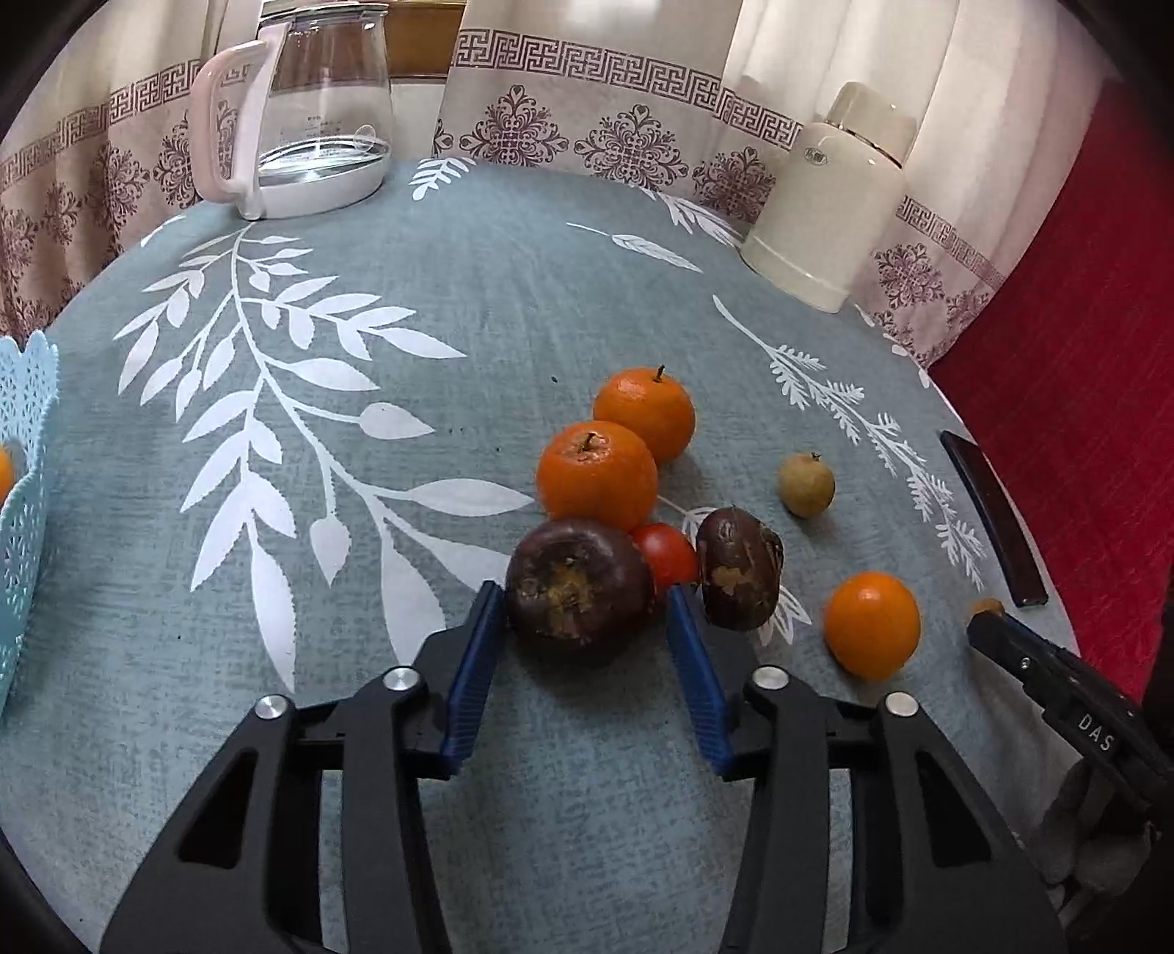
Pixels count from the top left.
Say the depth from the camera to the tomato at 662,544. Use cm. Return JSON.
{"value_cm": 13.0}
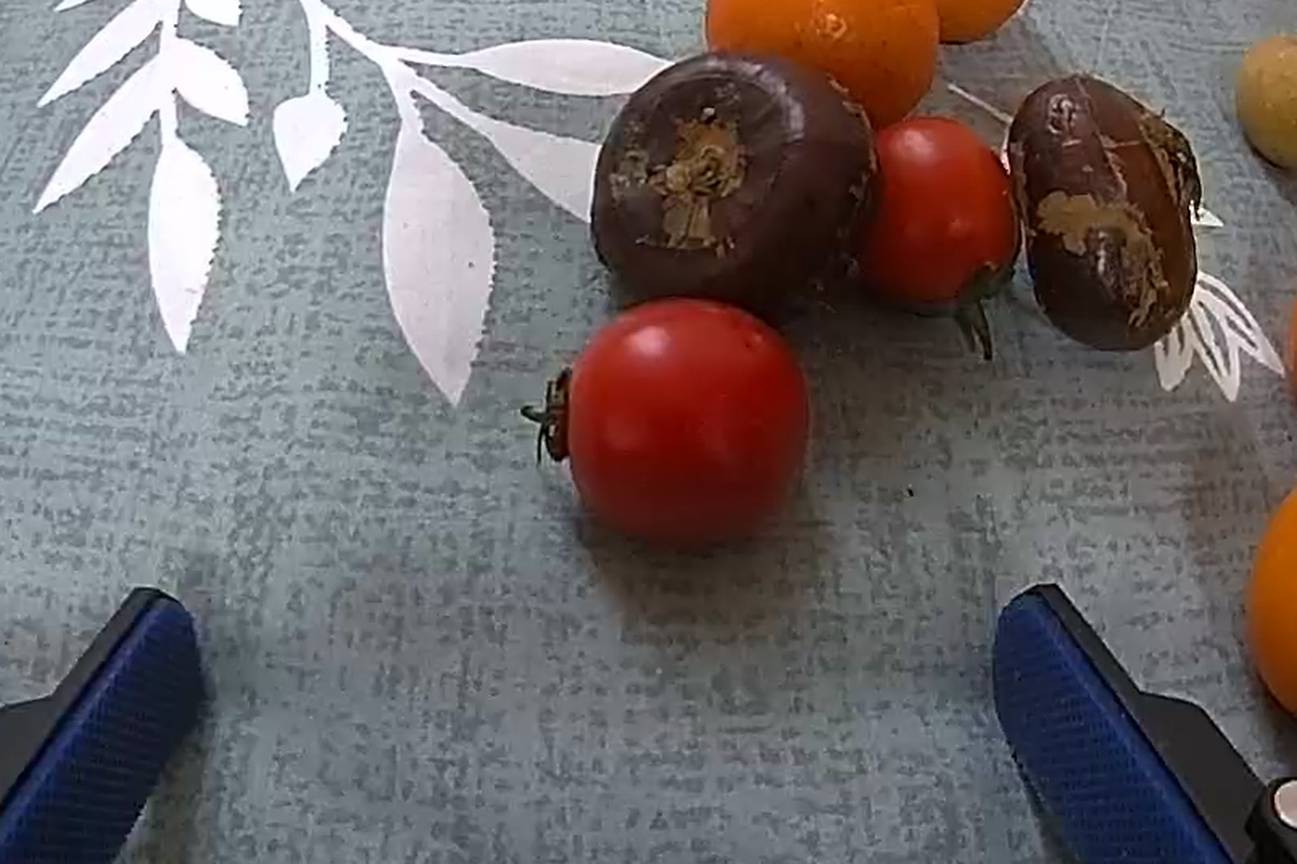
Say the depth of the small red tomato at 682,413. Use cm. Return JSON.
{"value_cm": 10.7}
